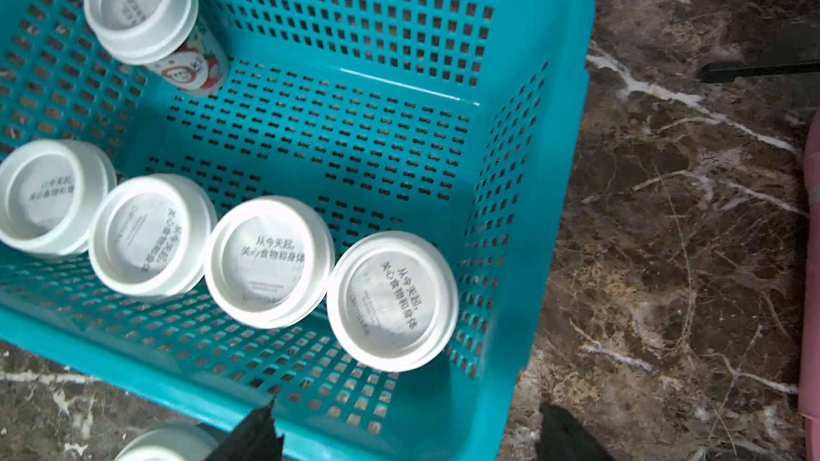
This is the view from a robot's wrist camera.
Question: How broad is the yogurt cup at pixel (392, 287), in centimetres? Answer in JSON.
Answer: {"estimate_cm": 6.9}

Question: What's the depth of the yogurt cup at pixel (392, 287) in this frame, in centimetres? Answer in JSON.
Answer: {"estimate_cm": 20.0}

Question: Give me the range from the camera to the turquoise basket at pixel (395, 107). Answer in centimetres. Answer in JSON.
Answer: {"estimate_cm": 29.2}

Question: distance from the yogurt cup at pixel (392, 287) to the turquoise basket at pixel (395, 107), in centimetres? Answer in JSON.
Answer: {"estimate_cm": 15.4}

